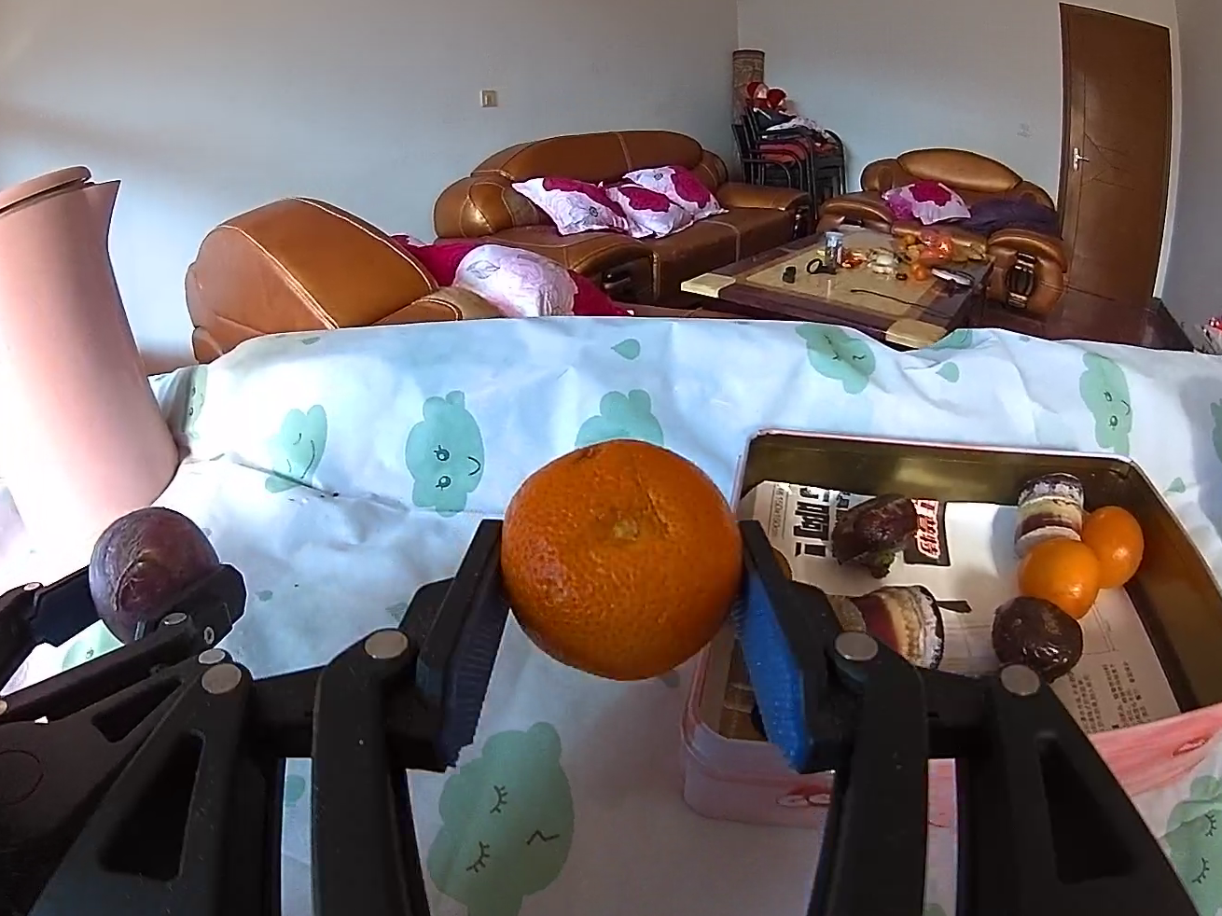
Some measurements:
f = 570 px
1. width of the large orange near (x=621, y=554) (centimeters)? No need to be exact. Leave out the unit.
4
2. Give me the depth of the cloth near (x=331, y=534). I need it in centimeters. No need to be exact. Leave out the unit.
25
3. Give the depth of the large orange near (x=621, y=554) relative to the camera. I need it in centimeters. No need to be exact. Leave out the unit.
10
